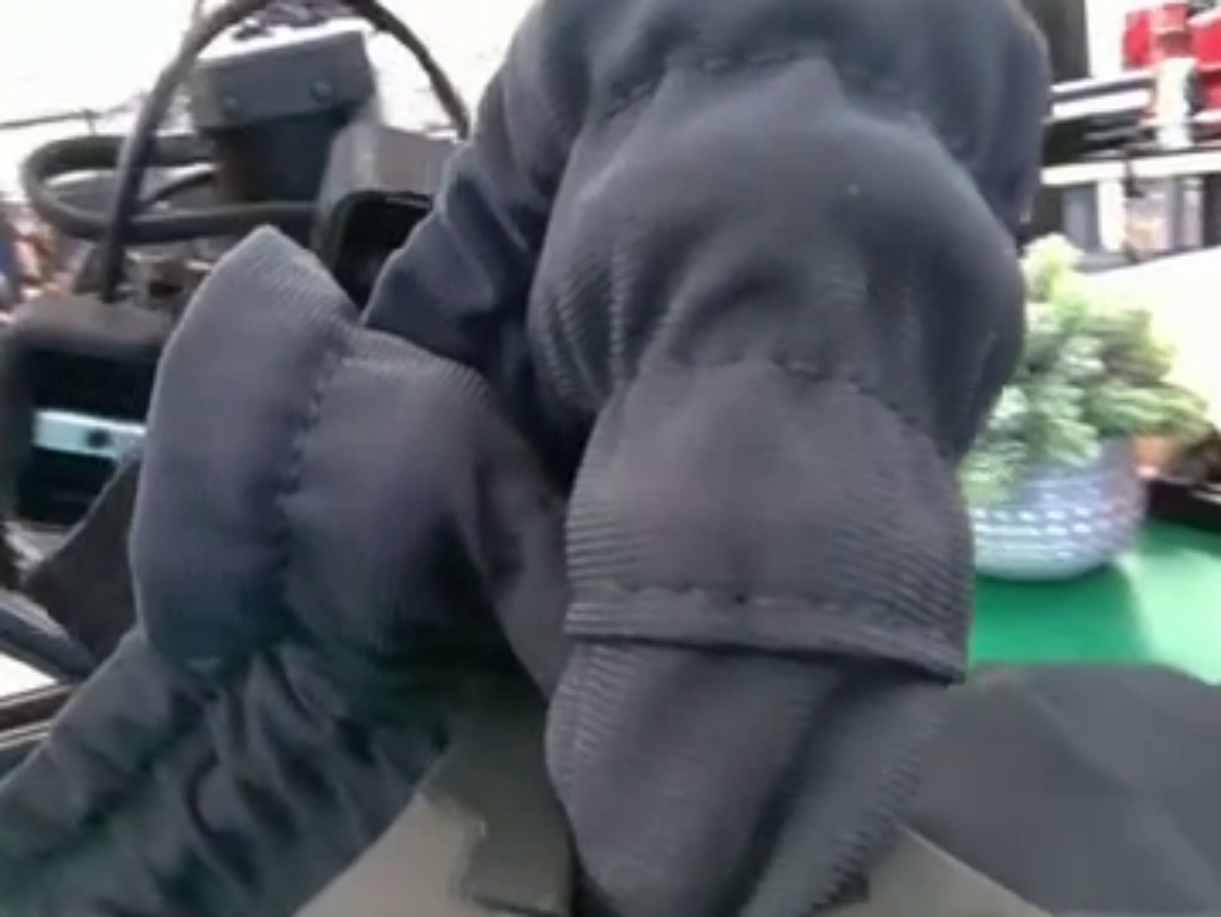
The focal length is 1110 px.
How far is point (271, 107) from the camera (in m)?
0.323
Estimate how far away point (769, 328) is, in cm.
7.4
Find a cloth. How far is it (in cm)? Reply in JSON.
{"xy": [656, 369], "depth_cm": 7.8}
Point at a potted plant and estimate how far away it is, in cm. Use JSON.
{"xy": [1093, 397], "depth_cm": 45.1}
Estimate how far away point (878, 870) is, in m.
0.064
